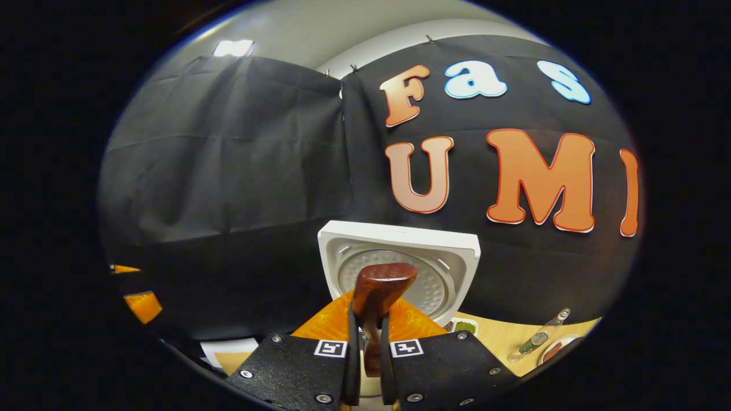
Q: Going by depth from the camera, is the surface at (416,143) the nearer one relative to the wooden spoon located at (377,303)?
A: nope
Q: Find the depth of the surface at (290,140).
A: 74.4 cm.
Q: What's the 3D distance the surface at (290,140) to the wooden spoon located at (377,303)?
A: Best guess: 84.6 cm.
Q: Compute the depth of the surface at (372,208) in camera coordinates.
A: The camera is 83.5 cm from the surface at (372,208).
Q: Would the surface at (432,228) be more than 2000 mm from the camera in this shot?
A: nope
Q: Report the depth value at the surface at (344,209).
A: About 91.2 cm from the camera.
